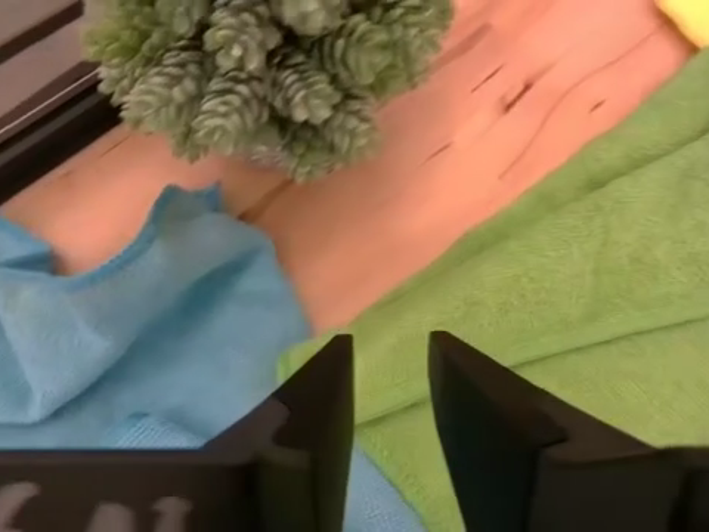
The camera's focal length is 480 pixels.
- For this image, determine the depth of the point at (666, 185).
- 245 millimeters
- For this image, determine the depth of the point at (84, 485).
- 35 millimeters
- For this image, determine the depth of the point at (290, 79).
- 151 millimeters
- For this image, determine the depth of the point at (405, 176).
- 251 millimeters
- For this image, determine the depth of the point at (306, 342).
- 205 millimeters
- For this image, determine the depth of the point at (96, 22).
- 151 millimeters
